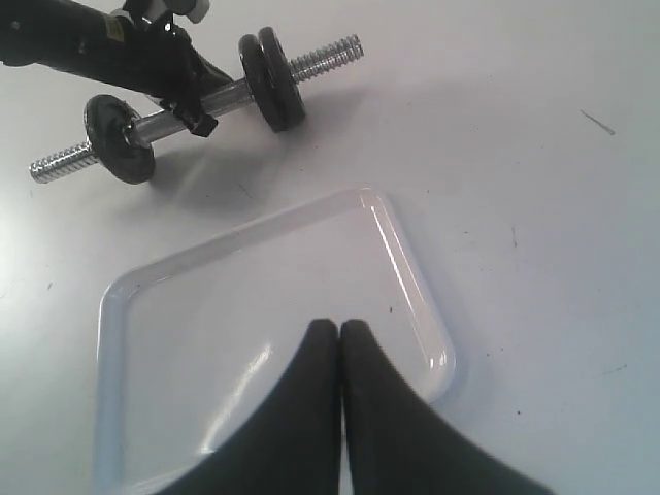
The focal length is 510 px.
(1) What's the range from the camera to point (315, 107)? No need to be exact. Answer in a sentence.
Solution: The camera is 520 mm from point (315, 107).
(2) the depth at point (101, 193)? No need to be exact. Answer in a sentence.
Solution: Its depth is about 534 mm.
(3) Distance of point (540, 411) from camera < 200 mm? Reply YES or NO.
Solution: NO.
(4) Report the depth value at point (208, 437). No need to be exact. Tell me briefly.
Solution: Around 349 mm.
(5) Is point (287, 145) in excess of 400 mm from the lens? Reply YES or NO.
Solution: YES.
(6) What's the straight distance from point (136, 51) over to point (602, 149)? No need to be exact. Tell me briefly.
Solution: Close to 372 mm.
